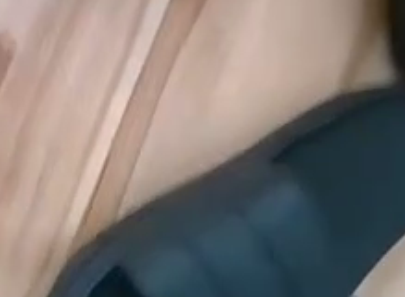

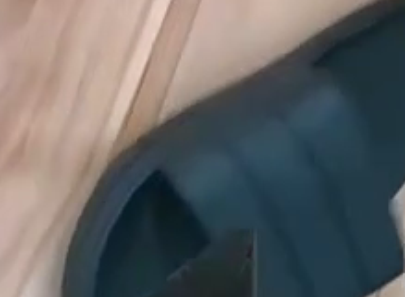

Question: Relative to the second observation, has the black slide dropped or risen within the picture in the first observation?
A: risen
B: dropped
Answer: B

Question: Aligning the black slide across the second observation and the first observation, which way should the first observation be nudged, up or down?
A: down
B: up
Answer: B

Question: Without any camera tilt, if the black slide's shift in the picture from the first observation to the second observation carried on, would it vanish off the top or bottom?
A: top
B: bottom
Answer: A

